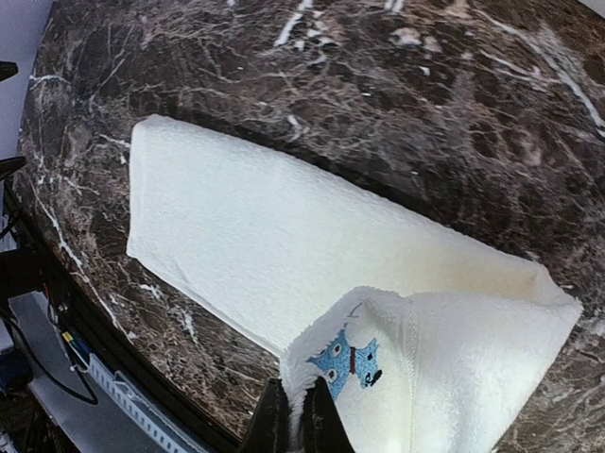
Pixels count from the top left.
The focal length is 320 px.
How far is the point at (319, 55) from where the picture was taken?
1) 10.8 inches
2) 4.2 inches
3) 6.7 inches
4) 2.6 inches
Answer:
3
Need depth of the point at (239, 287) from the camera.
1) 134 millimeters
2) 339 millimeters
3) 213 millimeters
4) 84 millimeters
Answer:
3
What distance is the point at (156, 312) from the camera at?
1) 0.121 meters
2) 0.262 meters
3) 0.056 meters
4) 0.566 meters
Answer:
2
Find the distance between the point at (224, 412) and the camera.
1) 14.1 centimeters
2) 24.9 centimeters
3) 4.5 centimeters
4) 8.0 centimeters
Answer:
2
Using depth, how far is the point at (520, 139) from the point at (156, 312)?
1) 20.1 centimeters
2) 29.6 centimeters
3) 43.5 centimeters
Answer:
2
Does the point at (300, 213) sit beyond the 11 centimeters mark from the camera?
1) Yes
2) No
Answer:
1
